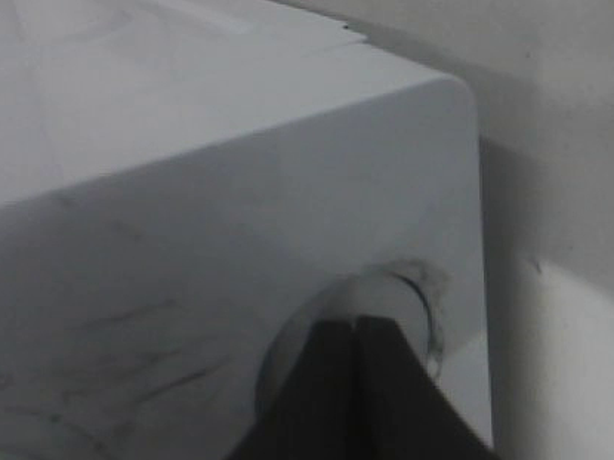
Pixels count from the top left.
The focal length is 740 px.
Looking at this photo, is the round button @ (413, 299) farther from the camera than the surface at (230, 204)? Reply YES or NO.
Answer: YES
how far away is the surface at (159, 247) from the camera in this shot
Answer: approximately 10.1 centimetres
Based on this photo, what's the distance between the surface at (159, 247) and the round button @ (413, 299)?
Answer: approximately 4.6 centimetres
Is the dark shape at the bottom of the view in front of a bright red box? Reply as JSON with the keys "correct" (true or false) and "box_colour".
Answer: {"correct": false, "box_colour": "pale grey"}
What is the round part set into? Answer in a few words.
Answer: The side of the pale box-shaped object.
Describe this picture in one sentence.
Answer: A blurry close-up shows a pale grey, box-shaped object with a rounded corner and a round part on its scuffed side, with a dark pointed shape in front of it at the bottom of the view.
